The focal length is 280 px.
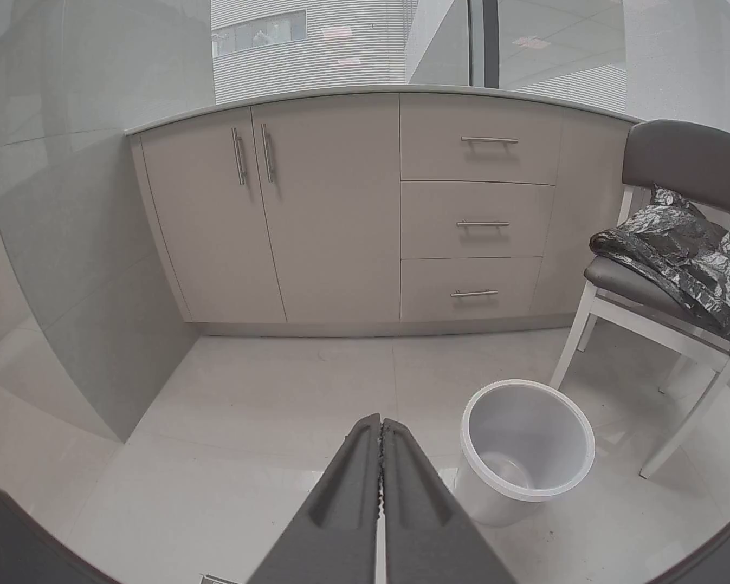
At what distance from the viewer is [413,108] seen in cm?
58.9

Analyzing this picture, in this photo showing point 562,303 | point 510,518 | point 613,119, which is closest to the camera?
point 510,518

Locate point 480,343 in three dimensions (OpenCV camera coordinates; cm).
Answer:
(41.5, 18.9, 95.5)

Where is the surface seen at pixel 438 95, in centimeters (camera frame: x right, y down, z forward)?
(17.3, -47.2, 56.8)

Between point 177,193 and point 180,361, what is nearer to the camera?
point 177,193

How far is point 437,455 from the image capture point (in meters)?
0.61

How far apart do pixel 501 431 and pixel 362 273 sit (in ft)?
1.82

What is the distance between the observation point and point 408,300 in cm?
86.8

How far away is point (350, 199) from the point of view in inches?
28.11

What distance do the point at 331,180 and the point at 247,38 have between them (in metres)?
0.90

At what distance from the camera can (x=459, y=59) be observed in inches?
35.75

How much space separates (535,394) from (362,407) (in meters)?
0.46

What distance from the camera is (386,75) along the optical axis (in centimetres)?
96.5

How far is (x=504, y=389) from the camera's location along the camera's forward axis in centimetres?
48.6

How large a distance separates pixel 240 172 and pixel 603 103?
1.58m

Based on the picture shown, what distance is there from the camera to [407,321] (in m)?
0.91

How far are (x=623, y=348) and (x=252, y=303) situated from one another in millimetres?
1381

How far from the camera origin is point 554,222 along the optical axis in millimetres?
714

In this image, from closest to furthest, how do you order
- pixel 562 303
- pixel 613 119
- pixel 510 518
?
pixel 510 518, pixel 613 119, pixel 562 303

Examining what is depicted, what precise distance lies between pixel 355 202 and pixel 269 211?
0.24 m

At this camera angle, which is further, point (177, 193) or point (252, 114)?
point (177, 193)

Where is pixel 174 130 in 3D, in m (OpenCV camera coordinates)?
(-0.532, -0.435, 0.614)
